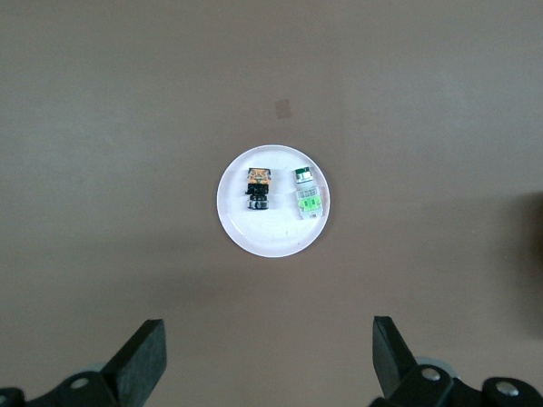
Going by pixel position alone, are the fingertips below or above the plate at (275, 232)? Below.
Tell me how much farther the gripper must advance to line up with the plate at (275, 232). 429mm.
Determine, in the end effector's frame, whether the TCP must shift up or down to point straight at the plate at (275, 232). Down.
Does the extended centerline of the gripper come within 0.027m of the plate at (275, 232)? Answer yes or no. No.
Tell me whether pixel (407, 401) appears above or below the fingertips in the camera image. Below.
